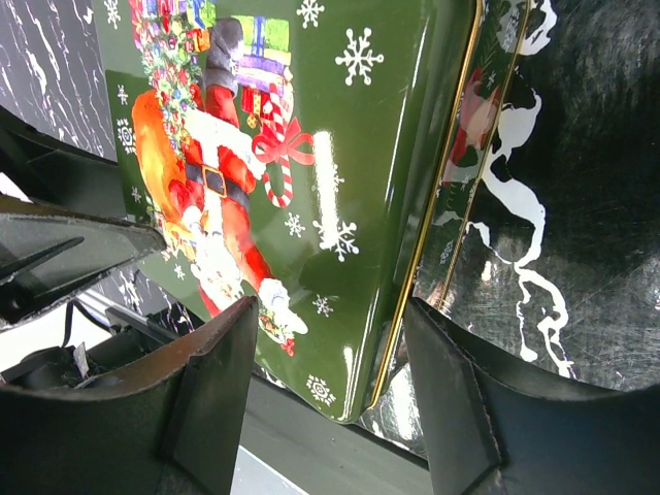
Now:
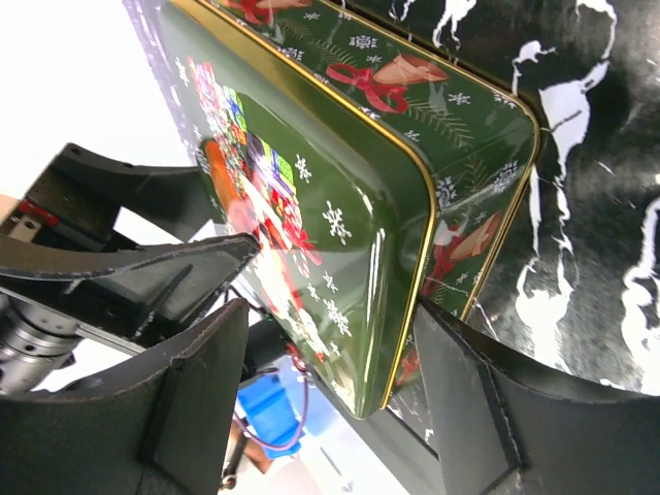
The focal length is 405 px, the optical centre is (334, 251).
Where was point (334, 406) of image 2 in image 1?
hidden
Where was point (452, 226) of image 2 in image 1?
moved
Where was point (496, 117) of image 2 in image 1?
out of view
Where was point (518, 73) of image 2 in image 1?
out of view
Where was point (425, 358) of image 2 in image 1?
on the gripper
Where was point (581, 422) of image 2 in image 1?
on the gripper
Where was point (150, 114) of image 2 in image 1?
out of view
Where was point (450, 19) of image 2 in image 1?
out of view
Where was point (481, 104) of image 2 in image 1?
out of view
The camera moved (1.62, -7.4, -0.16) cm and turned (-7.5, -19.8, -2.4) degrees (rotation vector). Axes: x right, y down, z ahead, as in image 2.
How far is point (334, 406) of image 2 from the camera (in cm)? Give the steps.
In image 1: hidden, so can't triangulate
Estimated depth ≈ 54.3 cm
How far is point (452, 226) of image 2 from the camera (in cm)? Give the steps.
In image 1: it moved, so can't triangulate
Estimated depth ≈ 11.5 cm
